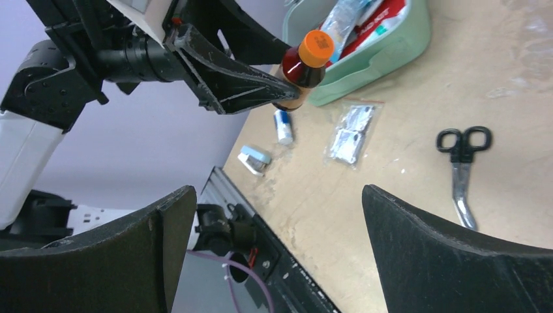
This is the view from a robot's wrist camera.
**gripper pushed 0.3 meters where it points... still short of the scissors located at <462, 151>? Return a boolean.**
False

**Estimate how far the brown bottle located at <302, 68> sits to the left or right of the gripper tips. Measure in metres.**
0.020 meters to the right.

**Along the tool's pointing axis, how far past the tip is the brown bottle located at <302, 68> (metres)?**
0.146 meters.

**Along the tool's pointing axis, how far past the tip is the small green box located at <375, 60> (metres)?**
0.316 meters.

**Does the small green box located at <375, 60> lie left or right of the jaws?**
Right.

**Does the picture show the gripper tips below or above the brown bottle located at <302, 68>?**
Below.

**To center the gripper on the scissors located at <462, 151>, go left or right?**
Right.

